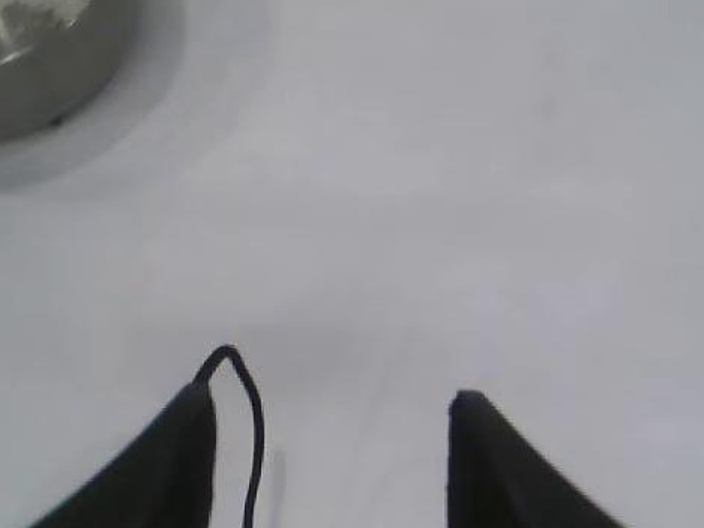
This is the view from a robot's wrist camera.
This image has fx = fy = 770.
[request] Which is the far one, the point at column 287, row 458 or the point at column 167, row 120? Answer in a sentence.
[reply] The point at column 167, row 120 is the farther one.
